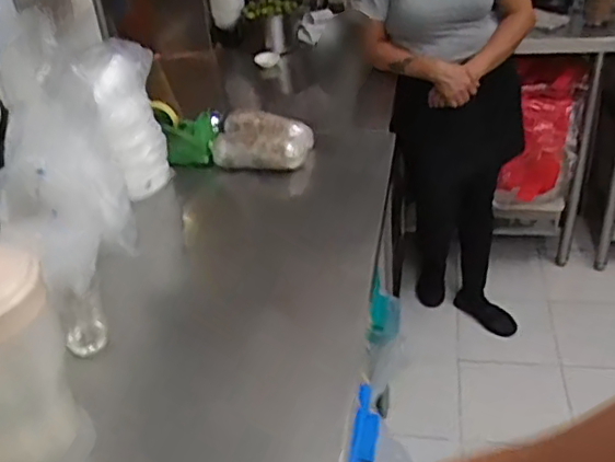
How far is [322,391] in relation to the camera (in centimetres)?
141.1

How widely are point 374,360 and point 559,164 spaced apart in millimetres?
931

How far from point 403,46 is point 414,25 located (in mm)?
60

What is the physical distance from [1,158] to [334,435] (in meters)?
0.885

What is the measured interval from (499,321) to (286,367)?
0.983 metres

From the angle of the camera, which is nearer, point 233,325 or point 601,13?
point 233,325

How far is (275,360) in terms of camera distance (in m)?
1.400

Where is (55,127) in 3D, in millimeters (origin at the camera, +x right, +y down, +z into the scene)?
(-395, -162, 1025)

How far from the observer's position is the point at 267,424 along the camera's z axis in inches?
56.55

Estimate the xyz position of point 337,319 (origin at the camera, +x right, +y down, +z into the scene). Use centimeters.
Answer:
(6.2, 18.3, 135.9)

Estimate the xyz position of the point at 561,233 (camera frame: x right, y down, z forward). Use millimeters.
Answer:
(892, 10, 2294)

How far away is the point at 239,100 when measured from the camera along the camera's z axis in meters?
1.911

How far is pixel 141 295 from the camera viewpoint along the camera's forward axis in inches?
51.76

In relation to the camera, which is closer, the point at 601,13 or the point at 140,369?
the point at 140,369

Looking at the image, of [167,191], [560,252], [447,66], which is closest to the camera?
[167,191]

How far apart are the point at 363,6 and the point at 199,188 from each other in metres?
0.653

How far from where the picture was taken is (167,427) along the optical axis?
1414 millimetres

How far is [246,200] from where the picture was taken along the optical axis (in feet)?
4.354

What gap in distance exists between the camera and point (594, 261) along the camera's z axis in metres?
2.349

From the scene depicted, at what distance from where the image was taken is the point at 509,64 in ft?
6.250

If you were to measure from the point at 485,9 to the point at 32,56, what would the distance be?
1.217 meters

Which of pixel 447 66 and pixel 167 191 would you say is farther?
pixel 447 66

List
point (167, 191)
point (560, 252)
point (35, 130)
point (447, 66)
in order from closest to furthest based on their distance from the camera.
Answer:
point (35, 130), point (167, 191), point (447, 66), point (560, 252)
